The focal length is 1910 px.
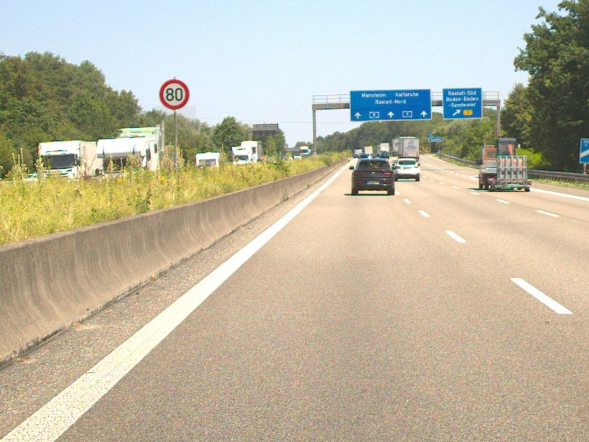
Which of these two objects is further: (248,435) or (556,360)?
(556,360)

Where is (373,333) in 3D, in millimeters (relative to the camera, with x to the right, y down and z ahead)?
(737, 1048, 17959)

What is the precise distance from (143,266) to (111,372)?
9.31 m

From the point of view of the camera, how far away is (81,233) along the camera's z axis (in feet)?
67.9

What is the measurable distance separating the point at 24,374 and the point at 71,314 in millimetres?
3057

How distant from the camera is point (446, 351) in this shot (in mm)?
16295

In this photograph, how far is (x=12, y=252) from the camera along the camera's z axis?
16.2 meters

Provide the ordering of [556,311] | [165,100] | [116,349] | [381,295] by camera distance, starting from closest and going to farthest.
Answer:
1. [116,349]
2. [556,311]
3. [381,295]
4. [165,100]

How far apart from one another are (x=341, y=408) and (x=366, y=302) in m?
9.79

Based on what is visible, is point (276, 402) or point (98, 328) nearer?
point (276, 402)

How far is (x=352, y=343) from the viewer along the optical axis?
16996 millimetres

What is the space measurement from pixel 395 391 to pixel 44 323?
13.1 feet

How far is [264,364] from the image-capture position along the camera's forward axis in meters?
15.1

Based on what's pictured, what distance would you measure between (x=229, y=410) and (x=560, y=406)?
6.98ft

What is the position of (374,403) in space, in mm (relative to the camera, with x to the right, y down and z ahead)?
(529, 1190, 12560)

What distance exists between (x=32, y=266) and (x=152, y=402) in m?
3.86

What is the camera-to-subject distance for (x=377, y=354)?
15.9 metres

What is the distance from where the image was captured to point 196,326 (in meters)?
18.5

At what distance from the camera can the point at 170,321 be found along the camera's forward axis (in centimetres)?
1916

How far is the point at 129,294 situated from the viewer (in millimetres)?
21147

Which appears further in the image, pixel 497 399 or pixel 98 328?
pixel 98 328

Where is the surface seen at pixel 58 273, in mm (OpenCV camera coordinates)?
(-2127, 472, 17308)

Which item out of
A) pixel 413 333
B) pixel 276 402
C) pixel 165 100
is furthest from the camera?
pixel 165 100
